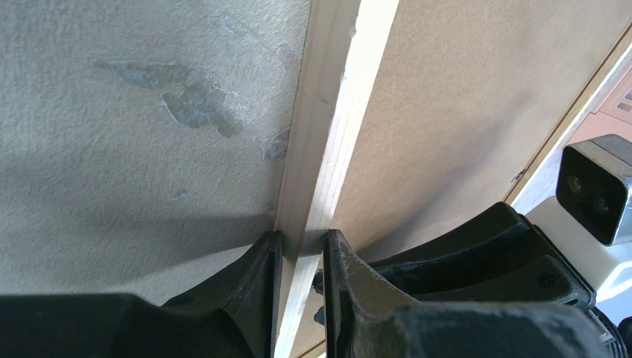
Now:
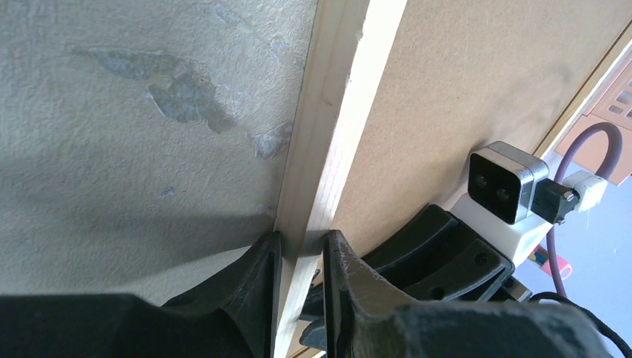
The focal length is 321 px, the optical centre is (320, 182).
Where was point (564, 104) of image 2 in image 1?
[570, 102]
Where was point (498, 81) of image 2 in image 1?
[502, 81]
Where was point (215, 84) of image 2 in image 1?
[224, 91]
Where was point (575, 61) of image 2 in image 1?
[580, 59]
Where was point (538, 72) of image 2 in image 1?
[542, 72]
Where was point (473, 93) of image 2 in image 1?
[476, 94]
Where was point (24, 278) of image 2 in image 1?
[49, 276]
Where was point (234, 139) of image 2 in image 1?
[243, 142]
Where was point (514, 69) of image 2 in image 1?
[517, 69]
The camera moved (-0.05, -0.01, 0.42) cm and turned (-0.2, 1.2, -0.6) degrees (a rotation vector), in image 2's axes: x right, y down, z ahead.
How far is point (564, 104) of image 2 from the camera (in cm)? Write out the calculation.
Same point in image 1: (570, 102)
Lens distortion: small
With the camera's turn undone = (570, 102) rotated by (0.2, -1.2, 0.6) degrees = (560, 105)
Parallax in x = 560 - 564 = -4 px, too small to triangulate
Estimated depth ≈ 32.1 cm
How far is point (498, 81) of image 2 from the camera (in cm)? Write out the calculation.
Same point in image 1: (502, 81)
Lens distortion: small
With the camera's turn undone = (502, 81) rotated by (0.2, -1.2, 0.6) degrees = (494, 83)
Parallax in x = 494 - 498 = -4 px, too small to triangulate
Estimated depth ≈ 19.6 cm
